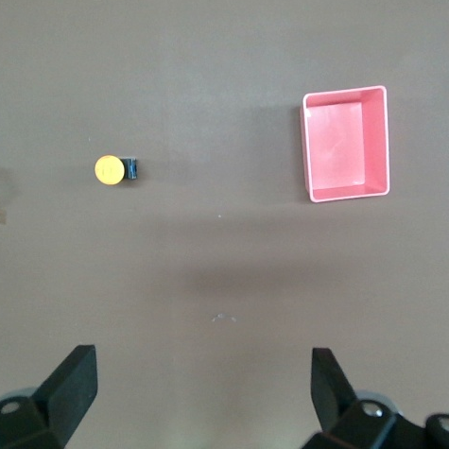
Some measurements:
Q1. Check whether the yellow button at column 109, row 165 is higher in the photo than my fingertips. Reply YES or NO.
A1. YES

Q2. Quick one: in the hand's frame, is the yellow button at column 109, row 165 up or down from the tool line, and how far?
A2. up: 9.8 centimeters

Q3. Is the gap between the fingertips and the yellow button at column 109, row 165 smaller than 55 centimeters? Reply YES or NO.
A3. YES

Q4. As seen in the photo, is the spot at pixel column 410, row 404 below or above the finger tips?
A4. below

